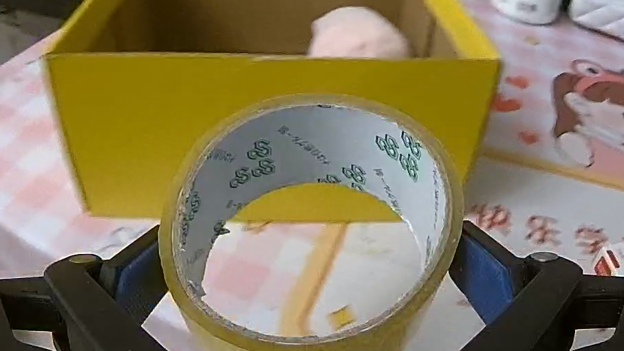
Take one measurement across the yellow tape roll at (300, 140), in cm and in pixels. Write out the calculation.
Actual span ≈ 7.7 cm
Opposite edges: (159, 233), (459, 233)
Span in the image = 459 - 159 = 300 px
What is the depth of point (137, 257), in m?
0.114
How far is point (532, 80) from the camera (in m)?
0.485
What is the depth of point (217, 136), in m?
0.153
